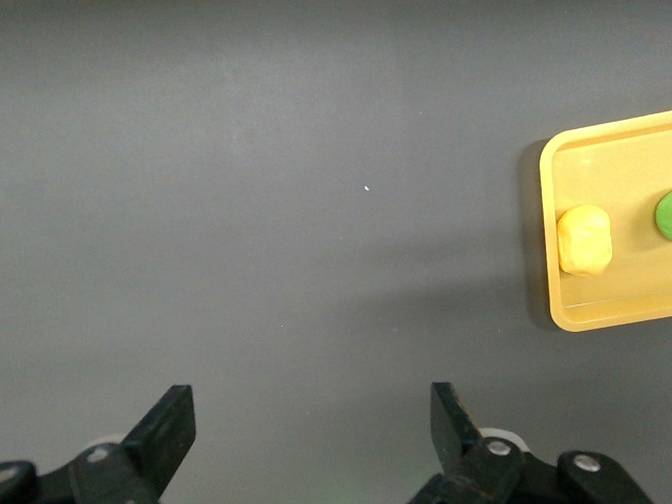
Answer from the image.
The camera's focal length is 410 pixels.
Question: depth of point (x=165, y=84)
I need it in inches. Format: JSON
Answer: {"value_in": 20.0}

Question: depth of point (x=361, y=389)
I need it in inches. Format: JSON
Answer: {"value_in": 23.4}

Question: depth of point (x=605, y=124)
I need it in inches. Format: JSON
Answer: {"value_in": 19.2}

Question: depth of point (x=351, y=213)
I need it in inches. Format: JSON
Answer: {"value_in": 21.2}

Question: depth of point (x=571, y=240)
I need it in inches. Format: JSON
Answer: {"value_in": 19.7}

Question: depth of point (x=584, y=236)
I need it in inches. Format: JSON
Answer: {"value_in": 19.4}

